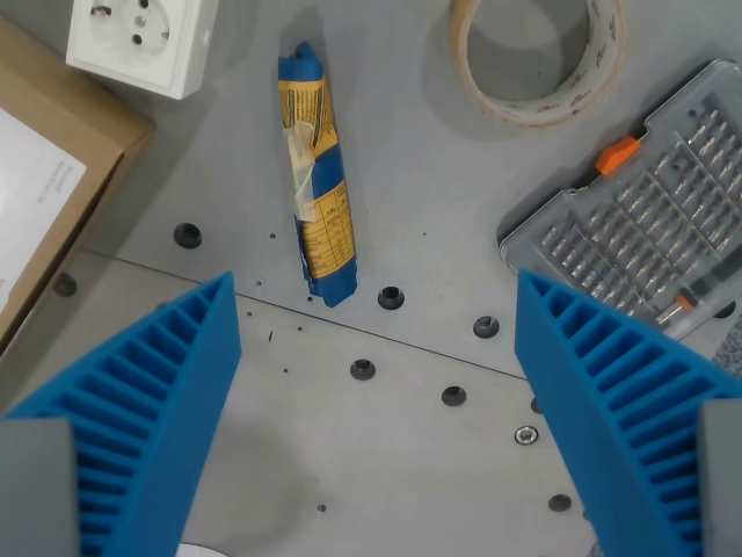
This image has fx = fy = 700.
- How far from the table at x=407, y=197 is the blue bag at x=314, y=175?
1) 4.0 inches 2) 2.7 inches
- 2)
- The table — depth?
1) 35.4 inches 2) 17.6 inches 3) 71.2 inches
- 2)
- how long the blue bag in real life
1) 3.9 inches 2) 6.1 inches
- 2)
